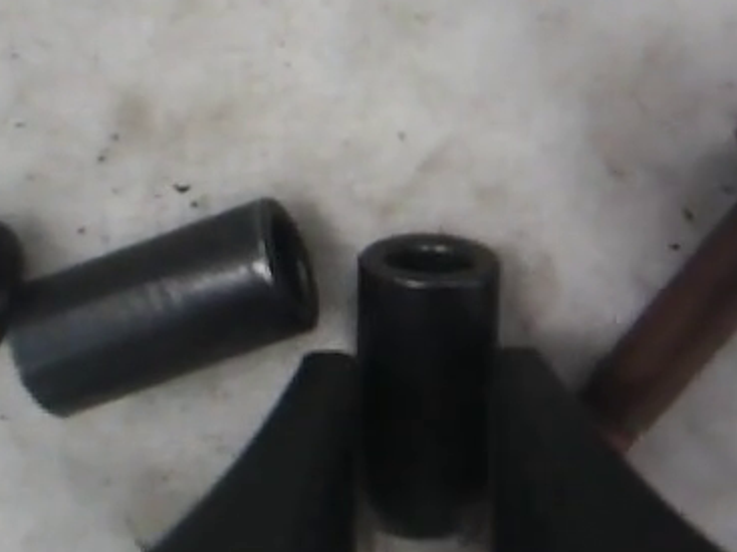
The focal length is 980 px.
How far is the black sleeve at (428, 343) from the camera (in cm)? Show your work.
Real size ≈ 3.7 cm
Edges: (428, 233), (428, 536)
Size in the image = 536 − 233 = 303 px
Depth = focal length × real size / size in the image = 980 × 3.7 / 303 = 12.0 cm
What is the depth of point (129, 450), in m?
0.14
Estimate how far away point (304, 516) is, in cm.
8.1
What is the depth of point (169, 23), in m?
0.13
